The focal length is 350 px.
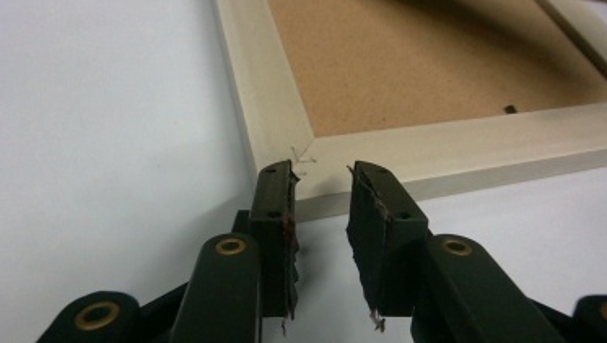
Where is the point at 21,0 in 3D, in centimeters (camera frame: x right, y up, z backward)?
(-16.5, 10.0, -20.2)

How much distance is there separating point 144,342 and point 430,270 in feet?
0.177

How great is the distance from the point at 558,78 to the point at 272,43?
188mm

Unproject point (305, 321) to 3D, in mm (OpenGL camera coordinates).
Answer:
(1, -59, -137)

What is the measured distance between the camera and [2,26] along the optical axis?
0.186m

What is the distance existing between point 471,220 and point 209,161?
0.130 meters

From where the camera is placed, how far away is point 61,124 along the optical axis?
0.161 metres

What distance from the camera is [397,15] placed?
9.44 inches

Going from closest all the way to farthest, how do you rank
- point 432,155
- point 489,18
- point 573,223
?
1. point 432,155
2. point 573,223
3. point 489,18

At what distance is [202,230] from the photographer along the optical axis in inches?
5.77

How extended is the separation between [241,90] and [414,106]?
98 millimetres

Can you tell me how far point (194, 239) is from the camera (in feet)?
0.472

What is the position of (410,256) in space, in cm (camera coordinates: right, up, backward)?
(2.3, -1.8, -7.7)

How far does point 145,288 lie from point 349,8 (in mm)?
203

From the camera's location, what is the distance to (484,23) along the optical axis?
10.02 inches

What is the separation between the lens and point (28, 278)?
0.415 feet

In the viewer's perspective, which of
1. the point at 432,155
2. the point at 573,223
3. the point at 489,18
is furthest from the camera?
the point at 489,18

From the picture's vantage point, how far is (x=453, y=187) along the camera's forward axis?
167mm

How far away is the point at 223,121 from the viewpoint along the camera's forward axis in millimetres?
178

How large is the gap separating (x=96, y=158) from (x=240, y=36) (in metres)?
0.089

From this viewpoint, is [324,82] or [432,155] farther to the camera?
[324,82]

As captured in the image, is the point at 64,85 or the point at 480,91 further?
the point at 480,91

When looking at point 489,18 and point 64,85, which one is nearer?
point 64,85
